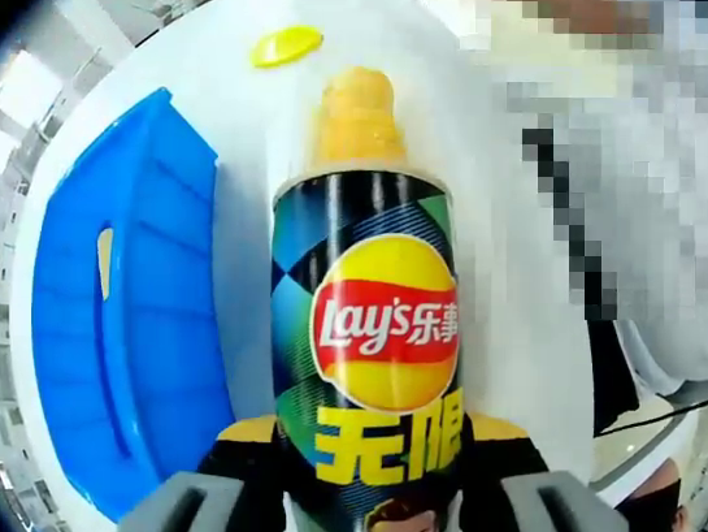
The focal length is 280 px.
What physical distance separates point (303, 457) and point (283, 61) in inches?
10.48

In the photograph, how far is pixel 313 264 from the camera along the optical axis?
0.234 feet

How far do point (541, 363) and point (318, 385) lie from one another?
0.387 ft

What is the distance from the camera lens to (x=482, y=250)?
12.9 centimetres

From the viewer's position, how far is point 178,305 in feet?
0.360

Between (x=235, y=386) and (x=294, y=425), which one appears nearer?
(x=294, y=425)

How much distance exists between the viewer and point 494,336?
11.9 cm

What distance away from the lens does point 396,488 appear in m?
0.055

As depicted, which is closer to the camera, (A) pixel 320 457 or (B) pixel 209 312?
(A) pixel 320 457

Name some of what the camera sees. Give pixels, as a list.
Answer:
- white shirt (656, 217)
- yellow lid (286, 43)
- blue box (130, 323)

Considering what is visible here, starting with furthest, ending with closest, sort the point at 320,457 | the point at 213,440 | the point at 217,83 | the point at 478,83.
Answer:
the point at 217,83 → the point at 478,83 → the point at 213,440 → the point at 320,457

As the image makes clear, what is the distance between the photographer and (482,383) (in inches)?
4.54

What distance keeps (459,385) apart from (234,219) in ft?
0.483

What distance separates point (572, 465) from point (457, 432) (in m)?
0.122

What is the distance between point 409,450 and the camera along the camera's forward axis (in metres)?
0.059

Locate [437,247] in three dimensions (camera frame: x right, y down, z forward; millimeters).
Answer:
(23, -5, 75)

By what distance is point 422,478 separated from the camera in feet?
0.189

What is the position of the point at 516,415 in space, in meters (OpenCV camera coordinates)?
(0.084, 0.076, 0.108)
